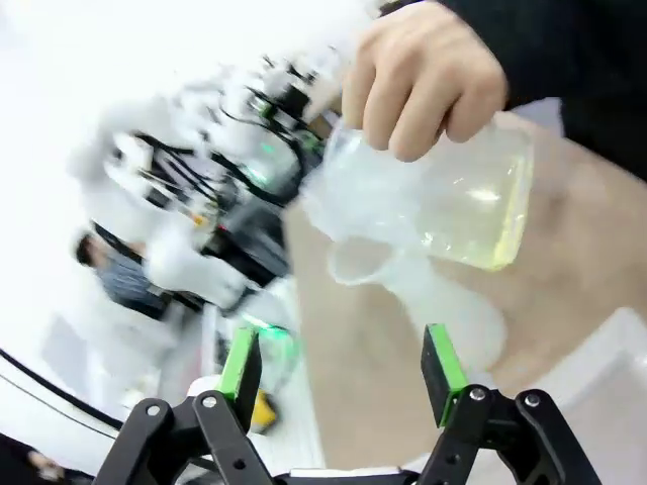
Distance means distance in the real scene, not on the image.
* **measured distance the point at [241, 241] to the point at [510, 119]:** 1.736 meters.
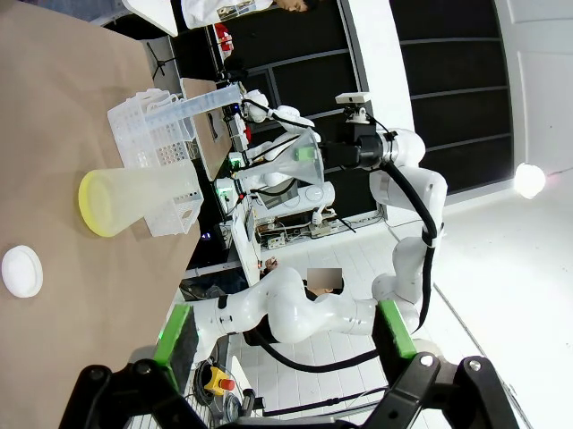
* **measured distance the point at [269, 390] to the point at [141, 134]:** 2.920 meters.
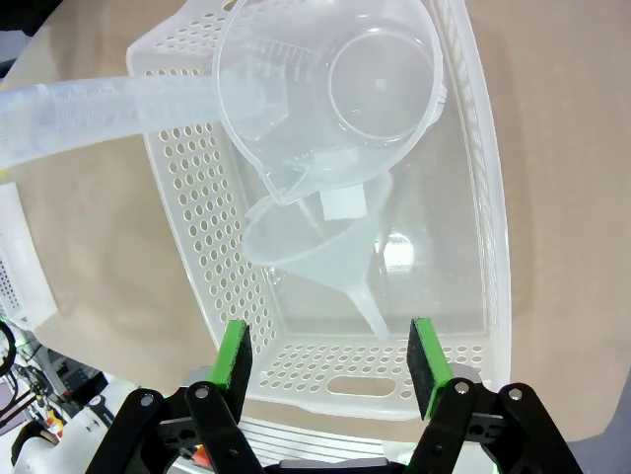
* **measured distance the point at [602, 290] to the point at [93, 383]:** 2.288 meters.
